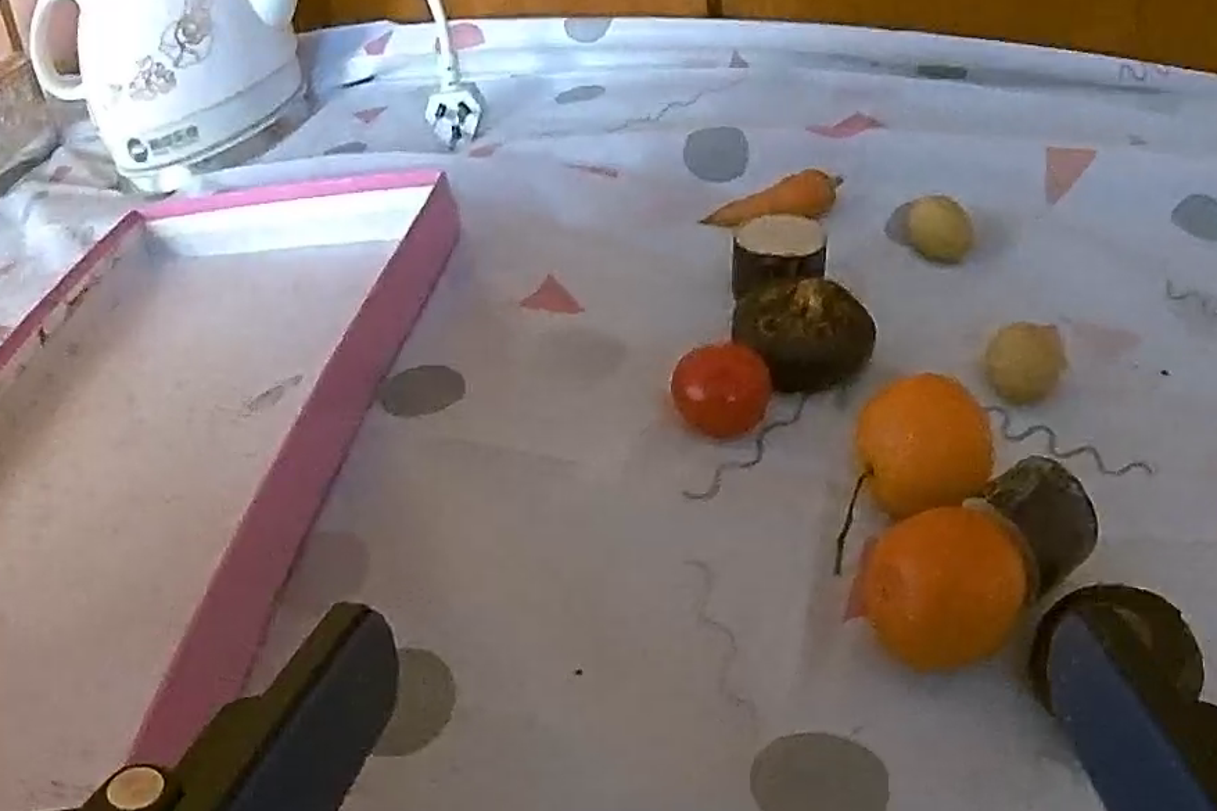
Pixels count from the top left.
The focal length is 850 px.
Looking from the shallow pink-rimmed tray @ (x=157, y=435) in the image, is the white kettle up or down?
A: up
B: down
A: up
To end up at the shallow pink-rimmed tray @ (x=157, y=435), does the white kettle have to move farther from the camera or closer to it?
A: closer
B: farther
A: closer
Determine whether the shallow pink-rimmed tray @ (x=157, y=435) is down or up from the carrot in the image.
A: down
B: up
A: down
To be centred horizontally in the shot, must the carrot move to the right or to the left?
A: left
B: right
A: left
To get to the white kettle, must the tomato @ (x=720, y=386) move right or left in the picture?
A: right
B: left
B: left
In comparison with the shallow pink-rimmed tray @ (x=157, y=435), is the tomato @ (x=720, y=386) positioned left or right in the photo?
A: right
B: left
A: right
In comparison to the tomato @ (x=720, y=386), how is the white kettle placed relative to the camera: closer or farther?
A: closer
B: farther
B: farther
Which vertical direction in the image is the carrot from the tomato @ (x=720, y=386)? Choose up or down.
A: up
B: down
A: up
